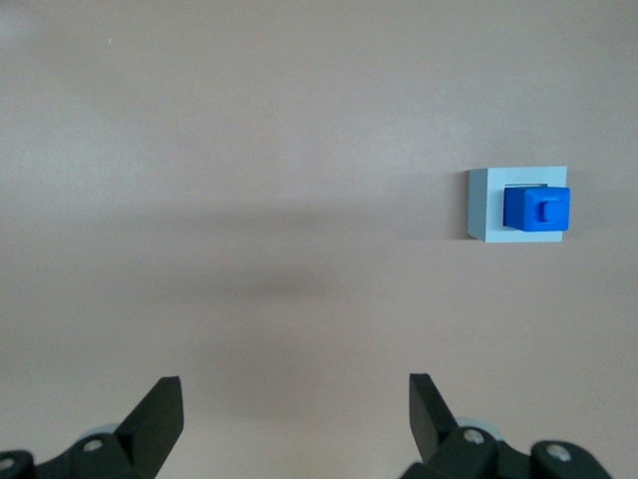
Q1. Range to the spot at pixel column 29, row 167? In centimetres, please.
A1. The camera is 58.7 cm from the spot at pixel column 29, row 167.

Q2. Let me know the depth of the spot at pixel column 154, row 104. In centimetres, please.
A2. I'd say 55.8 cm.

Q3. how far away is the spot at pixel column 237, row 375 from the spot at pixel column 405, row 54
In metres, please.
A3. Around 0.537 m, point to point.

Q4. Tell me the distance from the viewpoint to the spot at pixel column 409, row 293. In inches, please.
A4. Looks like 22.4 in.

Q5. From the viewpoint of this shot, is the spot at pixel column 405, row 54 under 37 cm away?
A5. No.

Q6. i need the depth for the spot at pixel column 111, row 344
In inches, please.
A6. 24.4 in or so.

